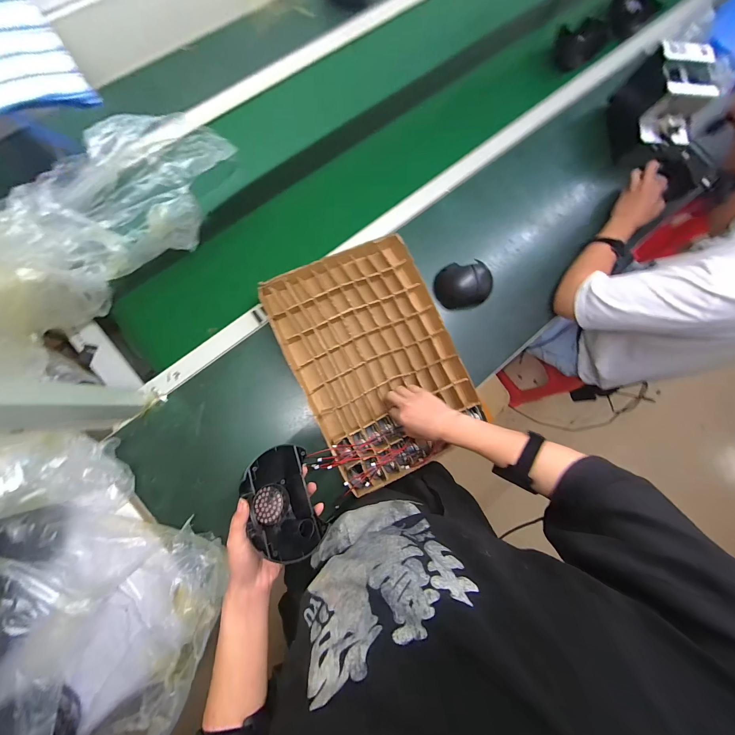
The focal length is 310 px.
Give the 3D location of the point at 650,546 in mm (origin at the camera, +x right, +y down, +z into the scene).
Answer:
(245, 155, 267)

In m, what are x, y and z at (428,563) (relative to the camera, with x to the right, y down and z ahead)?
(0.056, 0.182, 0.287)

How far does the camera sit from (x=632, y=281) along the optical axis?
23.56 inches

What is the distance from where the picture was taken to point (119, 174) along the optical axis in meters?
0.640

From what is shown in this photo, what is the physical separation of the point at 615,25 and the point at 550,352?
2.980 feet

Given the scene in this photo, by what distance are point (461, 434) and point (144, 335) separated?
73.5 cm

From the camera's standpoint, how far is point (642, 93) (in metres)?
0.738

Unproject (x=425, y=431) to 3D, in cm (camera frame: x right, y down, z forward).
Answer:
(9.6, 10.6, 51.2)

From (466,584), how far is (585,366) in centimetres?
86.0

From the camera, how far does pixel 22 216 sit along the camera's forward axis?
21.16 inches

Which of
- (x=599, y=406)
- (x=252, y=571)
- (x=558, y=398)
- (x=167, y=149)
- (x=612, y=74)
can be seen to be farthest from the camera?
(x=558, y=398)

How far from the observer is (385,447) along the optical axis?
0.612 m

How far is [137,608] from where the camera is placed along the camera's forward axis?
550mm

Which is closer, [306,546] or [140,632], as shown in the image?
[306,546]

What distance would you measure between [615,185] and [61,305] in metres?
1.300

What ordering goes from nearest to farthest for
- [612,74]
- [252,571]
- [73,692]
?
1. [252,571]
2. [73,692]
3. [612,74]

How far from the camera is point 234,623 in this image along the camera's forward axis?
0.361m

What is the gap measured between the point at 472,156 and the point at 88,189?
0.843 metres

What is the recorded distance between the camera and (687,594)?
0.216 m

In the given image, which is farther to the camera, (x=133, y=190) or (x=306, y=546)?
(x=133, y=190)

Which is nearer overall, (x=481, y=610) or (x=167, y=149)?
(x=481, y=610)

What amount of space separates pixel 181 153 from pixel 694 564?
100.0 centimetres

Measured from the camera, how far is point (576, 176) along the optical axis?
79.5 centimetres
